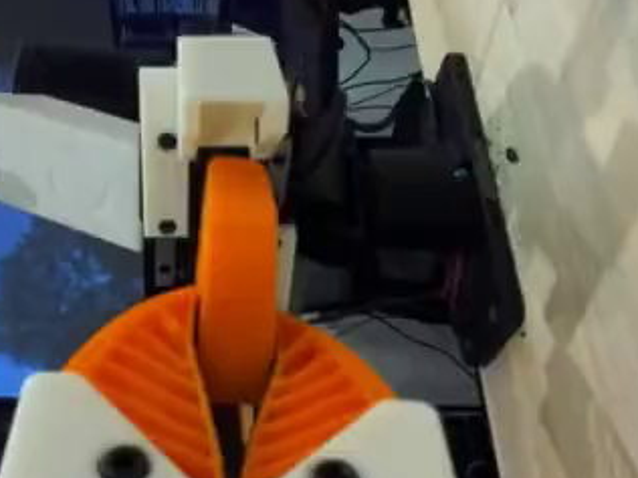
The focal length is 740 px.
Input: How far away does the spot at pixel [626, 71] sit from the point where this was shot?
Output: 32.8 cm
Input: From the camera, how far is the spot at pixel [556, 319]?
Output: 37.4 cm
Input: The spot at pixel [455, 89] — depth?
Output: 49.1 cm
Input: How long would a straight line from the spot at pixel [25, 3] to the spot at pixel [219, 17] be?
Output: 101.9 cm
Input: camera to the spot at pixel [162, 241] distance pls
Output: 30.4 cm
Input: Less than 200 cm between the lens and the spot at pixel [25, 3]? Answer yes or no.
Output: No
